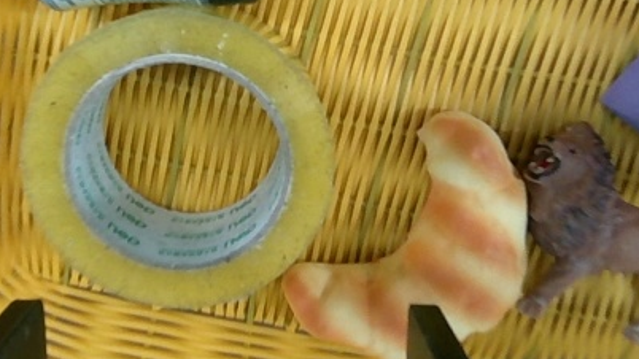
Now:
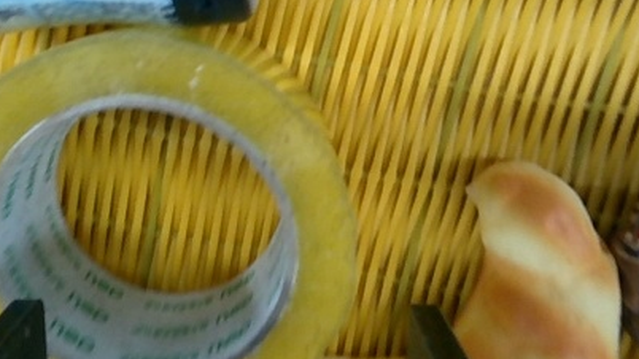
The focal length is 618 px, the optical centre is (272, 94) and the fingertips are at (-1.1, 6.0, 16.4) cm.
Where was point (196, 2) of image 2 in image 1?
out of view
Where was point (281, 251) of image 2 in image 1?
[278, 172]
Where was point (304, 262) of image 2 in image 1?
[296, 176]
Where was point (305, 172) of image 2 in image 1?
[298, 110]
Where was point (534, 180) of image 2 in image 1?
[466, 123]
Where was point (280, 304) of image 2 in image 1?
[278, 208]
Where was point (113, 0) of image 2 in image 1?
out of view
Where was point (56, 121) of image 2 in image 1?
[120, 72]
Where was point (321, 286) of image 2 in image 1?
[309, 194]
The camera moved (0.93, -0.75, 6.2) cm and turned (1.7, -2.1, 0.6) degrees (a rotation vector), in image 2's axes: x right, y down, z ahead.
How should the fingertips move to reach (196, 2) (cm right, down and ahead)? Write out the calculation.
Same point in image 1: out of view, so can't triangulate
Estimated depth ≈ 15.4 cm
Right of the camera = (x − centre x) × depth / focal length = (196 − 272) × 15.4 / 618 = -1.9 cm
Down from the camera = (y − centre y) × depth / focal length = (2 − 94) × 15.4 / 618 = -2.3 cm
From the fingertips = (right, down, depth) − fingertips = (-1.9, -2.3, 15.4) − (-1.1, 6.0, 16.4) = (-0.8, -8.3, -1.0) cm
If I closed now, would that point be between the fingertips? no
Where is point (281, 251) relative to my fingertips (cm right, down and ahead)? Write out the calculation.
Same point in image 1: (278, 172)
Lens distortion: small
Without the rotation = (278, 172) rotated by (-1.7, 2.1, -0.6) degrees = (302, 191)
Shift in y = 191 − 251 = -60 px
Pixels from centre = 191 − 94 = 97 px
Depth = (focal length × move down − pixels from centre × move ahead) / shift = (618 × (-0.75) − 97 × 6.2) / (-60) = (-463.5 − 601.4) / (-60) = -1064.9 / (-60) = 17.7 cm
Right of the camera = (x − centre x) × depth / focal length = (281 − 272) × 17.7 / 618 = 0.3 cm
Down from the camera = (y − centre y) × depth / focal length = (251 − 94) × 17.7 / 618 = 4.5 cm
From the fingertips = (right, down, depth) − fingertips = (0.3, 4.5, 17.7) − (-1.1, 6.0, 16.4) = (1.4, -1.5, 1.3) cm
If I closed now, would that point be between the fingertips? maybe
